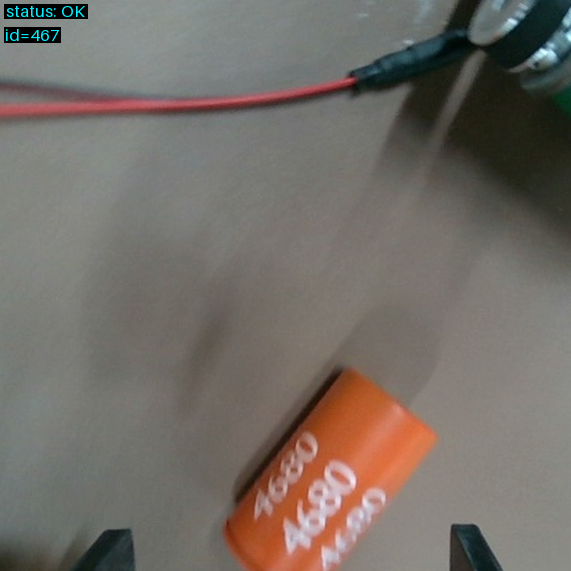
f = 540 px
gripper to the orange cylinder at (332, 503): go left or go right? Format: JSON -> {"value": "right"}
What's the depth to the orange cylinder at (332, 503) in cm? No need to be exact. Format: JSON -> {"value_cm": 19}
